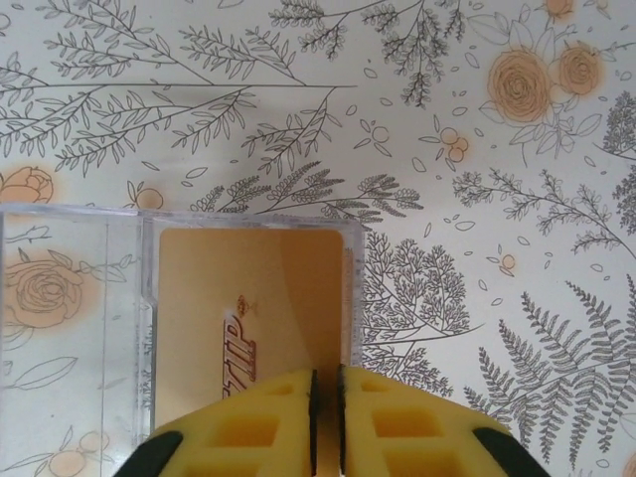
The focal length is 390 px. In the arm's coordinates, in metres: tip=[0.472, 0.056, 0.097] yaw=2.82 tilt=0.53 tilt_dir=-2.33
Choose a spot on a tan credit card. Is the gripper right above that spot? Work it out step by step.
Tan credit card: pixel (248, 288)
Where the gripper would land: (279, 327)
Gap right in the picture: about -0.017 m
Gap up in the picture: about 0.024 m
Picture right, in the arm's axes = (cos(yaw), sin(yaw)) = (cos(2.82), sin(2.82)) = (-0.949, 0.316)
Picture up, in the arm's axes = (-sin(yaw), cos(yaw)) = (-0.316, -0.949)
Move = gap right * picture right + gap up * picture up = -0.017 * (-0.949, 0.316) + 0.024 * (-0.316, -0.949) = (0.009, -0.028) m
Goal = tip + move = (0.472, 0.056) + (0.009, -0.028) = (0.481, 0.028) m
Length of the move = sqrt(0.009^2 + (-0.028)^2) = 0.029 m
Lined up (within 0.02 m)? 0.029 >= 0.02, so no
